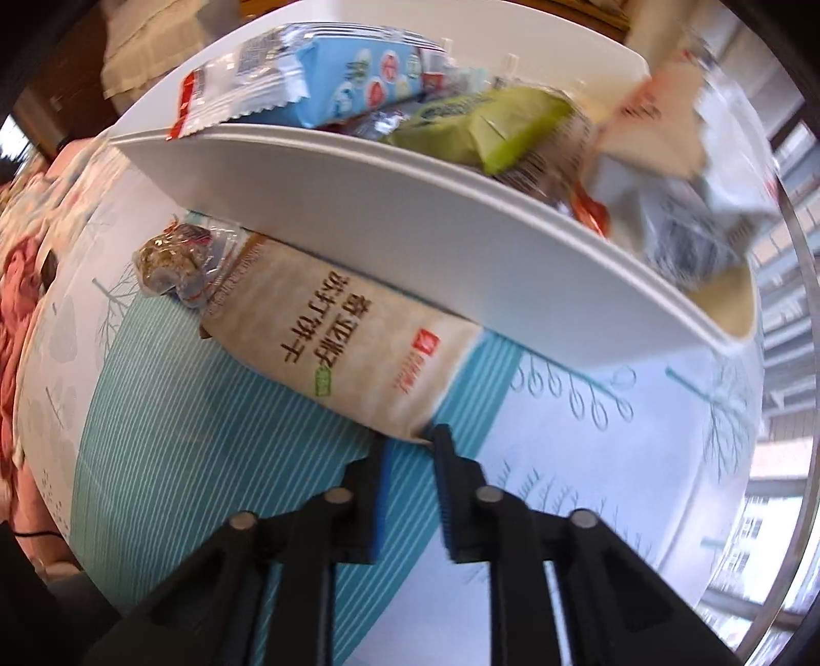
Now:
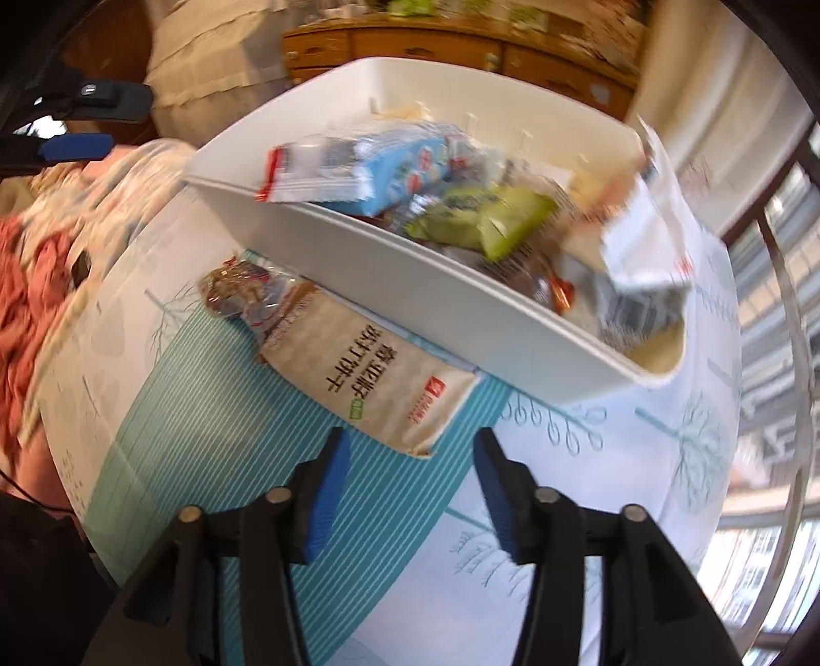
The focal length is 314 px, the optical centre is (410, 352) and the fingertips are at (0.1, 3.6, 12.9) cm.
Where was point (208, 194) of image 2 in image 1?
[137, 155]
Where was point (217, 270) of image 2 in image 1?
[151, 240]
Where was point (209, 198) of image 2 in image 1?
[139, 160]
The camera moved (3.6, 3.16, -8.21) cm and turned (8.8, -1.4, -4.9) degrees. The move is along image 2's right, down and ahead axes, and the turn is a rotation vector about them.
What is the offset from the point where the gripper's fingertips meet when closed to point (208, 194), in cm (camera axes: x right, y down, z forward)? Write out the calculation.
Match in image 1: (137, 155)
Lens distortion: too large to triangulate
Depth ≈ 17.8 cm
Right of the camera ≈ -15.2 cm
Down from the camera ≈ -11.9 cm
From the fingertips = (right, down, depth) − fingertips = (-15.2, -11.9, 17.8) − (0.1, 3.6, 12.9) = (-15.3, -15.5, 4.9) cm
Between the fingers? no
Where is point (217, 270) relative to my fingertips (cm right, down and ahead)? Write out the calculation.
Match in image 1: (151, 240)
Lens distortion: too large to triangulate
Depth ≈ 20.8 cm
Right of the camera ≈ -15.3 cm
Down from the camera ≈ -6.5 cm
From the fingertips = (right, down, depth) − fingertips = (-15.3, -6.5, 20.8) − (0.1, 3.6, 12.9) = (-15.4, -10.1, 7.9) cm
Between the fingers? no
